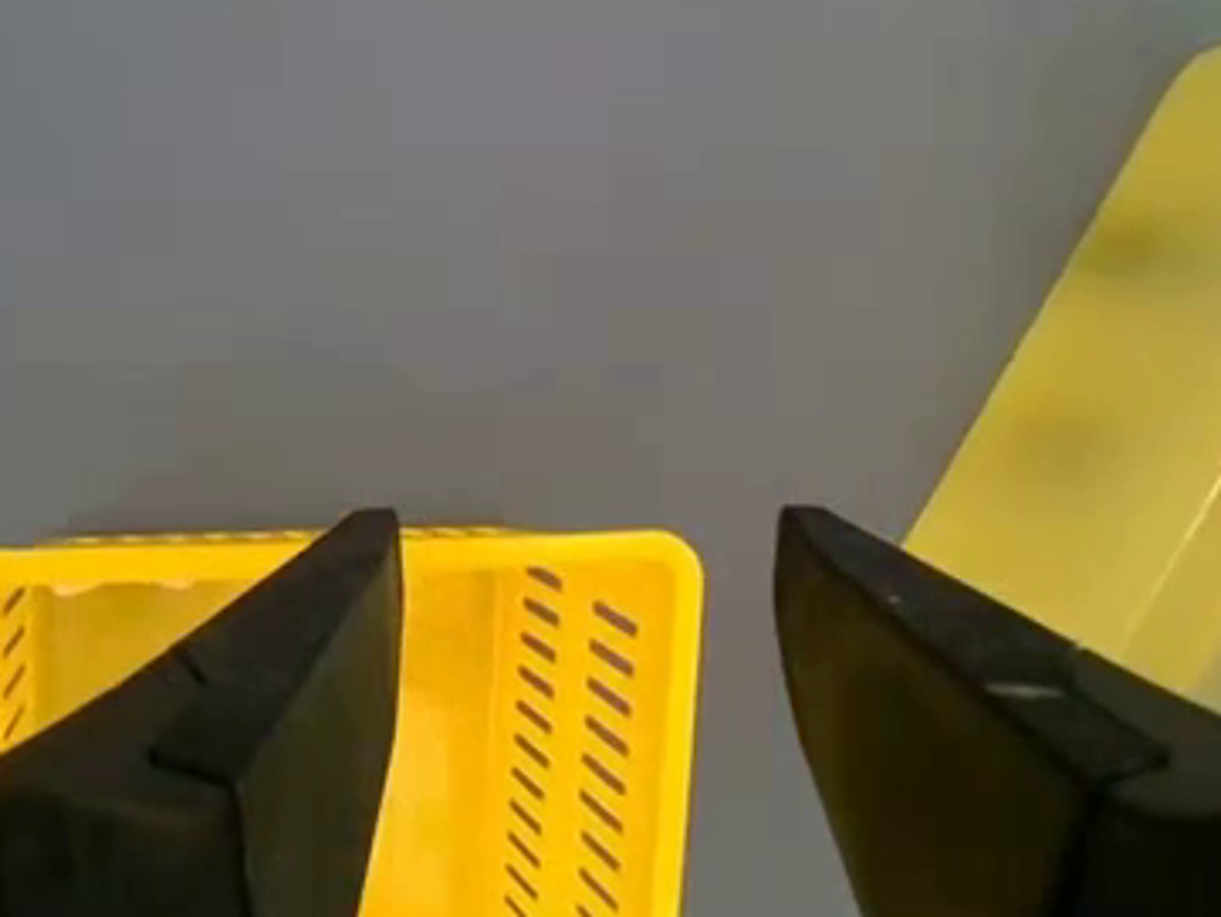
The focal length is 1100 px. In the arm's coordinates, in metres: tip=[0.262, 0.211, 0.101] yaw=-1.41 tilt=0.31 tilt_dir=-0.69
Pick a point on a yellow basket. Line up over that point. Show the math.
Yellow basket: at (536, 810)
Where the gripper would land: (420, 384)
Error right in the image ~ 0.018 m
Error up in the image ~ -0.081 m
Image right, in the arm's axes = (cos(yaw), sin(yaw)) = (cos(-1.41), sin(-1.41)) = (0.160, -0.987)
Image up, in the arm's axes = (-sin(yaw), cos(yaw)) = (0.987, 0.160)
Move = error right * image right + error up * image up = 0.018 * (0.160, -0.987) + (-0.081) * (0.987, 0.160) = (-0.077, -0.031) m
Target = tip + move = (0.262, 0.211) + (-0.077, -0.031) = (0.185, 0.180) m
Length of the move = sqrt((-0.077)**2 + (-0.031)**2) = 0.083 m
Lined up before the move (within 0.02 m)? 0.083 >= 0.02, so no
